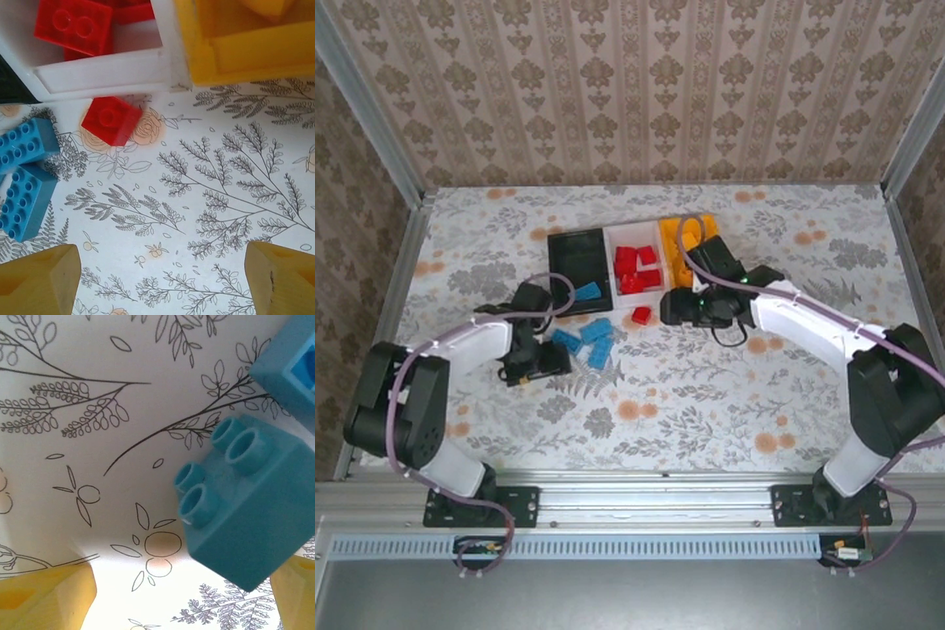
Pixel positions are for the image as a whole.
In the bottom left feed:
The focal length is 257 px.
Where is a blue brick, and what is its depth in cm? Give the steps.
Pixel: (258, 512)
Edge pixels: (193, 559), (303, 443)
Span in pixels = sqrt((303 - 193)^2 + (559 - 443)^2) = 160 px
Real span ≈ 3.1 cm
Distance = focal length * real span / span in pixels = 257 * 3.1 / 160 = 5.0 cm
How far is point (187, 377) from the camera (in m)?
0.07
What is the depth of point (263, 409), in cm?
7.5
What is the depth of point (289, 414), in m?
0.08
